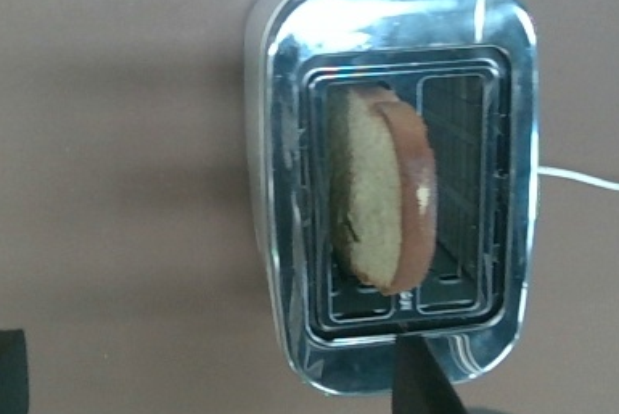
Which ways, and how much each, should the gripper shift so its fingertips land on the bread near (380, 155)? Give it in mm.
=> 73 to the right, 26 up, 151 forward
